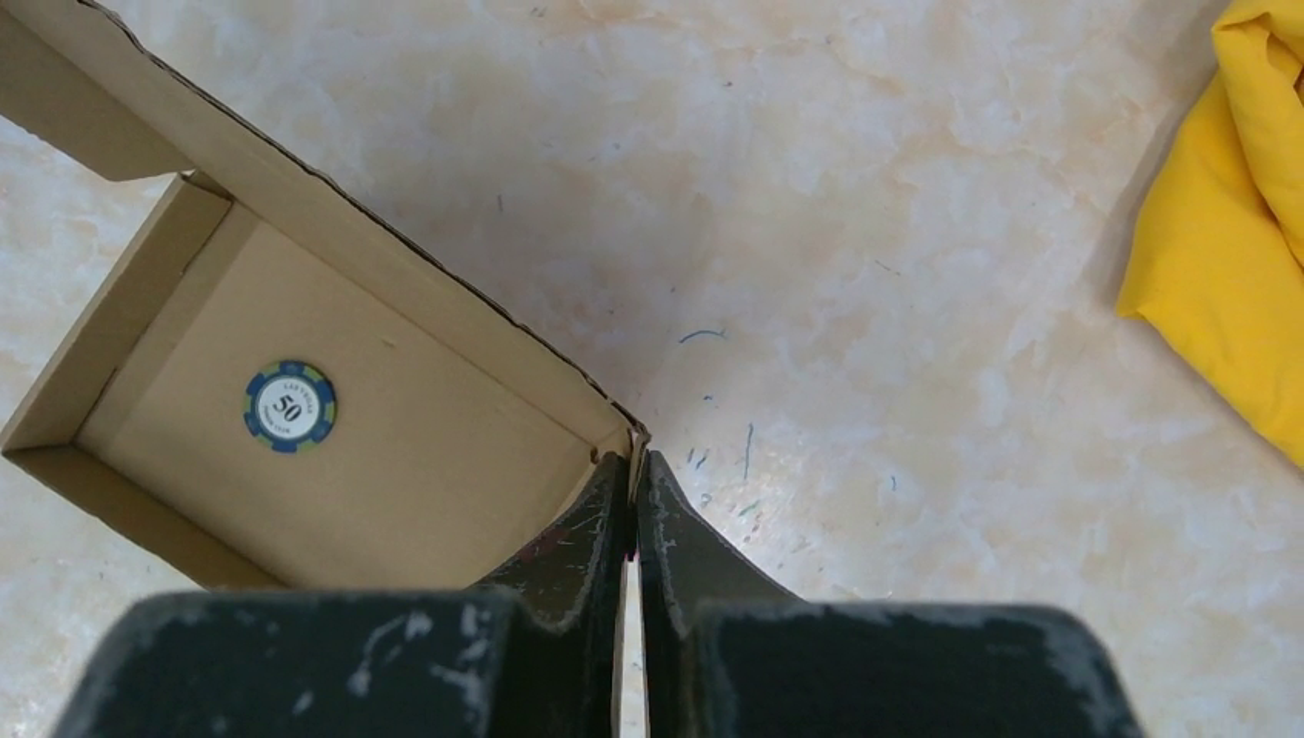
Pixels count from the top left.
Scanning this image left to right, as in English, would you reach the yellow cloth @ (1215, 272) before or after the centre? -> After
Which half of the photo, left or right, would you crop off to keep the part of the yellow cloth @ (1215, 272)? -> Left
